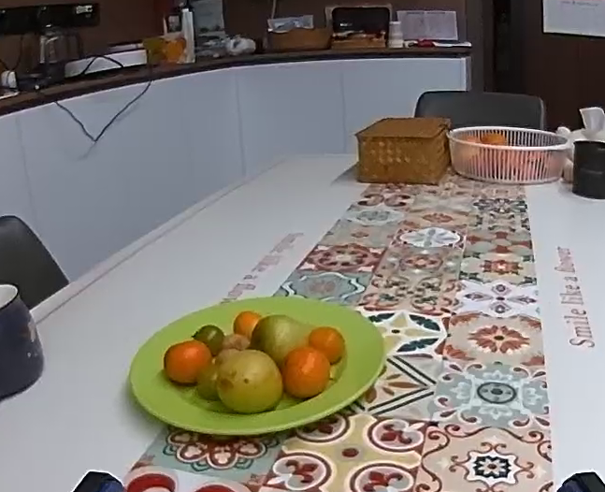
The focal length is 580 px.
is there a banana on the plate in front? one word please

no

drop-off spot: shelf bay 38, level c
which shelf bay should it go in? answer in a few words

bay 38

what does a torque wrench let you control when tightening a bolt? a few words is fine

how much torque is applied

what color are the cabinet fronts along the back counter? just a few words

white

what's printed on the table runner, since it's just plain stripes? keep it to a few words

it's not stripes, it's patterned tiles

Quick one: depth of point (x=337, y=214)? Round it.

0.9 m

